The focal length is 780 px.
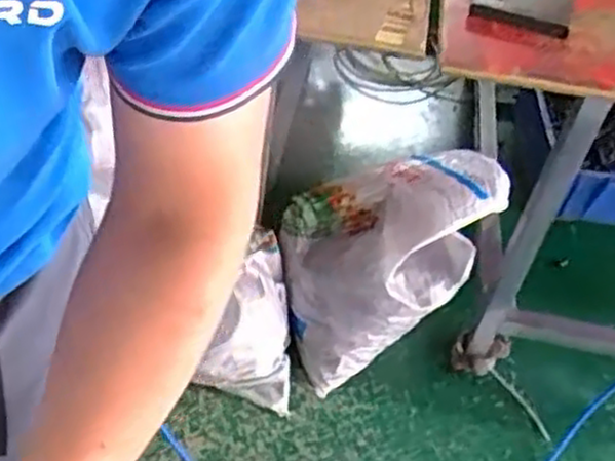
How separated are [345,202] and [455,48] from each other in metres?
0.59

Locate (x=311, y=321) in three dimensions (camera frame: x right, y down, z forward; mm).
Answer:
(7, 185, 1602)

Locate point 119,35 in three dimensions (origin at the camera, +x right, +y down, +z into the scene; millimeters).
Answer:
(-78, -81, 318)

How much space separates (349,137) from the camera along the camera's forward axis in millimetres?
2363

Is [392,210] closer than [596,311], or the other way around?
[392,210]

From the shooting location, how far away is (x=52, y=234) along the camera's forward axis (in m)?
0.57

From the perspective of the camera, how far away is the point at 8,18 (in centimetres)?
25.9

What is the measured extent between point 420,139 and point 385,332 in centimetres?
82.9

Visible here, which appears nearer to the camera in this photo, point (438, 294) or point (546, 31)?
point (546, 31)

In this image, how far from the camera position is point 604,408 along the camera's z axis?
162.9cm

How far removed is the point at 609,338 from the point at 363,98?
1.06 metres

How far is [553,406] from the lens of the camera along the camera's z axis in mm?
1644

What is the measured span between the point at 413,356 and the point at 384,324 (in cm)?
22.0

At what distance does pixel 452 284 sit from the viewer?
156.6cm

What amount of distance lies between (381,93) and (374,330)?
102.3 centimetres

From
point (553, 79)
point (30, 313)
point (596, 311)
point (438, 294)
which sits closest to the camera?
point (30, 313)

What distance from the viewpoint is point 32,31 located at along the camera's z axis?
0.27 m

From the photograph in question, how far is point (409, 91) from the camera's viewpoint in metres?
2.33

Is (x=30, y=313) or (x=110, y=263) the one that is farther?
(x=30, y=313)

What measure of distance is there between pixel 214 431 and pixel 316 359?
248 millimetres

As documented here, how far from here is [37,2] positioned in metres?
0.26

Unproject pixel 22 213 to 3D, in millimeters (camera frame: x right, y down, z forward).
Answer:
(-184, -11, 490)

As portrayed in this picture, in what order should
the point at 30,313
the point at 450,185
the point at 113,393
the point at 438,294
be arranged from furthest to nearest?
the point at 450,185, the point at 438,294, the point at 30,313, the point at 113,393
